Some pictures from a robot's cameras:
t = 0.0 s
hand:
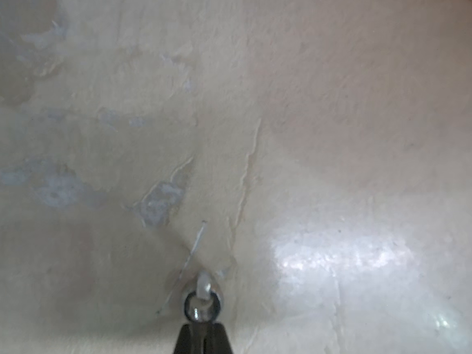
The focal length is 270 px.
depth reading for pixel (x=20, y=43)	84 millimetres
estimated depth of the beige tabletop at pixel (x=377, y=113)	98 millimetres
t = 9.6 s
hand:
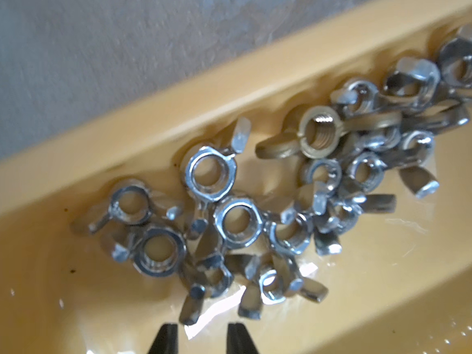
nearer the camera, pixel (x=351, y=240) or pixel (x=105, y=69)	pixel (x=105, y=69)
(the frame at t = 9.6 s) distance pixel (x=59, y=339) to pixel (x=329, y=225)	105 millimetres
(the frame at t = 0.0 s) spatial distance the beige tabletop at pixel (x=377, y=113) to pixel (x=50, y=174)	115 millimetres
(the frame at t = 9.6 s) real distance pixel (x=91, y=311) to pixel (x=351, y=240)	108 millimetres
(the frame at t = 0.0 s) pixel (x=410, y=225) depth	106 millimetres
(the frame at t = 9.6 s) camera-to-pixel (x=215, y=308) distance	112 millimetres
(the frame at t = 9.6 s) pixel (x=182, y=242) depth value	96 millimetres
